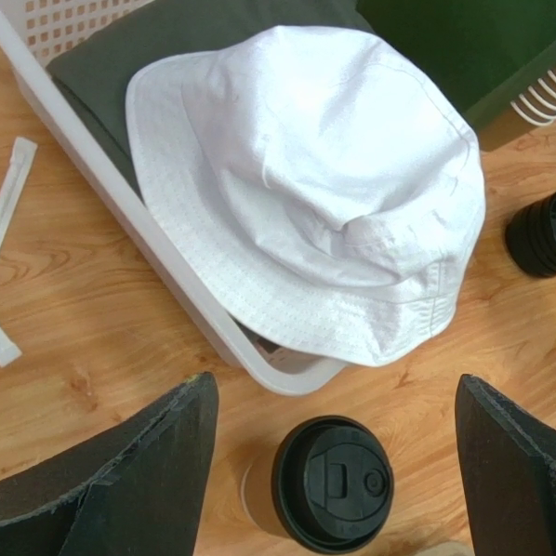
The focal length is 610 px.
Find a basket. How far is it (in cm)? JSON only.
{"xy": [43, 9], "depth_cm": 42.6}
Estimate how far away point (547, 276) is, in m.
0.702
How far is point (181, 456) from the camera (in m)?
0.114
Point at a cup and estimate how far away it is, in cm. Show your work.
Pixel: (315, 486)
Opposite edges: (284, 440), (363, 545)
Apparent span = √((363 - 284)² + (545 - 440)²) = 131 px
True span ≈ 8.6 cm
Distance from the camera = focal length · true span / apparent span = 610 · 8.6 / 131 = 40.0 cm
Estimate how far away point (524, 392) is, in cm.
65.4
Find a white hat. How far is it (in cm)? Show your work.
Pixel: (307, 144)
Opposite edges: (270, 30), (364, 364)
Apparent span = √((364 - 270)² + (364 - 30)²) = 347 px
True span ≈ 21.9 cm
Distance from the camera = focal length · true span / apparent span = 610 · 21.9 / 347 = 38.5 cm
